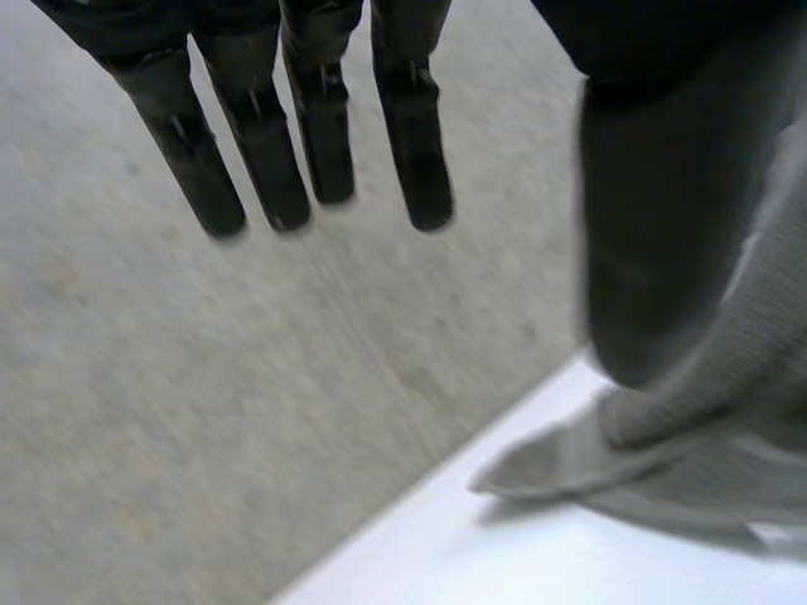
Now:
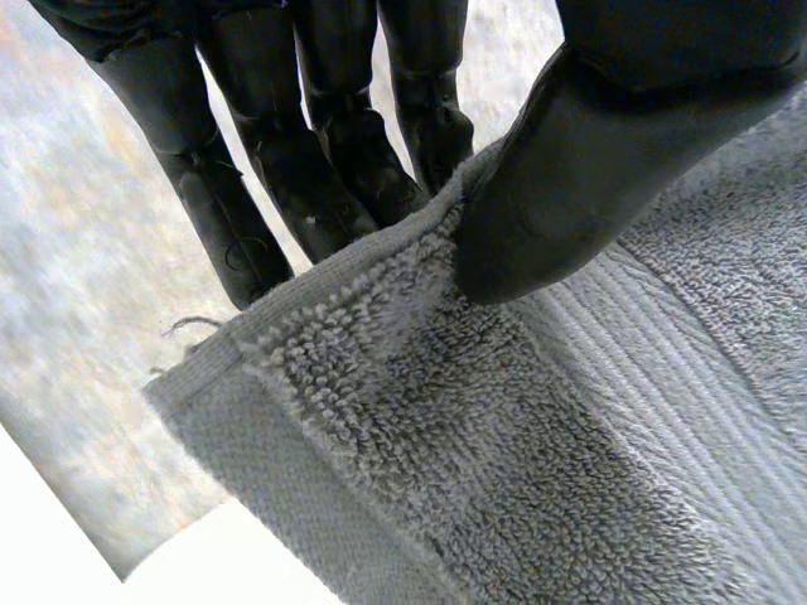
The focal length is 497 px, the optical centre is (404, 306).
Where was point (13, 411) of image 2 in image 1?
out of view
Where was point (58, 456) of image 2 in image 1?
out of view
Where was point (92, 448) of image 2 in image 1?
out of view
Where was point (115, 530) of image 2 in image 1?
out of view
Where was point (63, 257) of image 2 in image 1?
out of view
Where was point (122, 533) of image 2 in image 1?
out of view
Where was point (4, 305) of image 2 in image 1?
out of view
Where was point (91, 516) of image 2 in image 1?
out of view
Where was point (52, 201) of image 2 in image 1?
out of view
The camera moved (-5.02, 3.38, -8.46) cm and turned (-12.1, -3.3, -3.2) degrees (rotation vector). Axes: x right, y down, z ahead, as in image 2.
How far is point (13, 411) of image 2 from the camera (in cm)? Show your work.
Same point in image 1: out of view, so can't triangulate
Depth by eye ~ 55.0 cm
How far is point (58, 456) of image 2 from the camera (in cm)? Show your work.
Same point in image 1: out of view, so can't triangulate
Depth by eye ~ 56.6 cm
